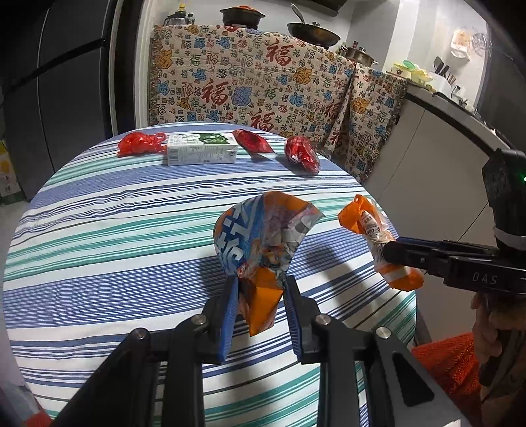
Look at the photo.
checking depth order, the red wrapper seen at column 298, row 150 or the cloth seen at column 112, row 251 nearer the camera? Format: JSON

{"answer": "cloth"}

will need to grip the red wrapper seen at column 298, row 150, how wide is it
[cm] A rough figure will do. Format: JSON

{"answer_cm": 7}

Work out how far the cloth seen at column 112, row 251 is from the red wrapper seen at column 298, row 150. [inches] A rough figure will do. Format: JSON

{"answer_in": 13}

